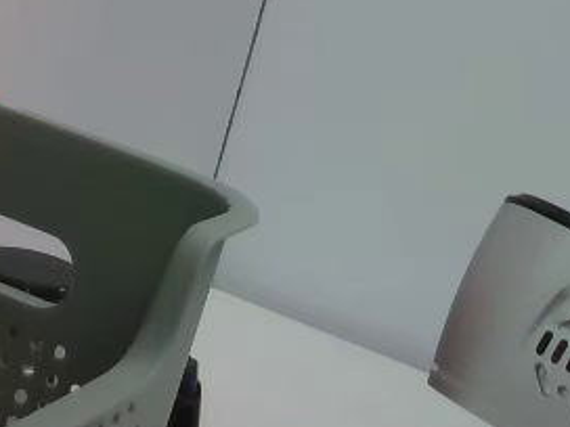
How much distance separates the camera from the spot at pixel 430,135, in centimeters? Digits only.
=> 93.8
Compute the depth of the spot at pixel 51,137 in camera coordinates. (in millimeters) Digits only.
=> 442
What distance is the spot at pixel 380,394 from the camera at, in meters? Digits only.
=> 0.852
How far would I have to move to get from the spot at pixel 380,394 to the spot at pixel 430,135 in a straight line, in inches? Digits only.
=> 8.0
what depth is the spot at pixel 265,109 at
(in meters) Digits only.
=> 0.980
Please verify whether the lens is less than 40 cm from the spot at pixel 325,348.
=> No.
